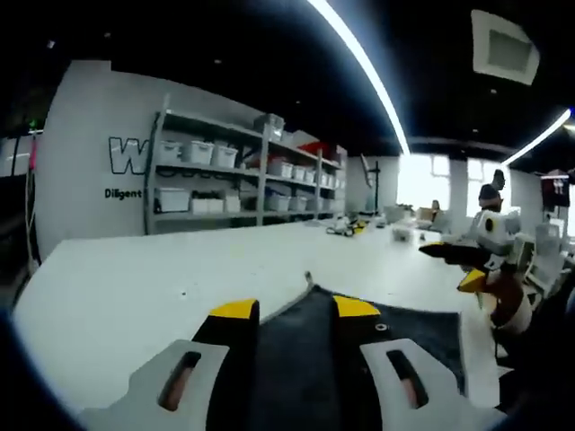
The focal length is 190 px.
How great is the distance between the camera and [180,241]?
71.0cm

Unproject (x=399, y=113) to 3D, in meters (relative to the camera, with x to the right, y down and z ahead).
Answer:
(2.260, -2.094, 3.081)

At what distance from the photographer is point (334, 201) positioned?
491.2 centimetres

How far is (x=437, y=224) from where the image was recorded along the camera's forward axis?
109.45 inches

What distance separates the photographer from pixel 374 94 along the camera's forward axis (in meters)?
2.540

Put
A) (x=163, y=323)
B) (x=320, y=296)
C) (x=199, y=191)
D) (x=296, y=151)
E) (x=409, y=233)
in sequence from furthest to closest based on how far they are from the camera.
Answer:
1. (x=296, y=151)
2. (x=199, y=191)
3. (x=409, y=233)
4. (x=320, y=296)
5. (x=163, y=323)

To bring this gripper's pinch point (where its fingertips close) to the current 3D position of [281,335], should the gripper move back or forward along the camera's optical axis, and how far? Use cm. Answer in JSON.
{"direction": "forward", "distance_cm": 11.5}

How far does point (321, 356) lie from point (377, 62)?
305.7 centimetres

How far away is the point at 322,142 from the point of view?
493.8 cm

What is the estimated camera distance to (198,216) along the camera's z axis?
2.106 m

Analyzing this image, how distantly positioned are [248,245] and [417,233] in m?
1.334

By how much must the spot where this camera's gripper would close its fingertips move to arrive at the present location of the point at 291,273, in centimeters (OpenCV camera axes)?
(0.4, 11.9, 40.0)

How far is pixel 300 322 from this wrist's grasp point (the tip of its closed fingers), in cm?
19.6

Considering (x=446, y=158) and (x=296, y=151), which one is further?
(x=446, y=158)

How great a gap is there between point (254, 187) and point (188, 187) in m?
1.235

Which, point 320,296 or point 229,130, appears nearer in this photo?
point 320,296

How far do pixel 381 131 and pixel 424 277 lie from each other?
4493mm

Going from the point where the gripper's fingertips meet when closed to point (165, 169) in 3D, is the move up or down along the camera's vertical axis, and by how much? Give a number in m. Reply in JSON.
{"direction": "up", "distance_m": 0.602}

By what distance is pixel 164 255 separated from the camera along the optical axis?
0.520m

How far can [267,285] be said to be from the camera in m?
0.438

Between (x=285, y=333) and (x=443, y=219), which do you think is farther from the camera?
(x=443, y=219)

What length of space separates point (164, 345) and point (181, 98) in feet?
9.847

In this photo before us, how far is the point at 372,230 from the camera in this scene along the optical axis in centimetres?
136.3

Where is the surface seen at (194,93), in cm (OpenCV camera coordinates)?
(-146.5, -182.7, 218.7)

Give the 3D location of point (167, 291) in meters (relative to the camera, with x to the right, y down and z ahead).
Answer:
(-0.268, 0.168, 0.324)

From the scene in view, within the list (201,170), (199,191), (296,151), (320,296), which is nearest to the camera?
(320,296)

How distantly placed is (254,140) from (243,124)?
0.638 m
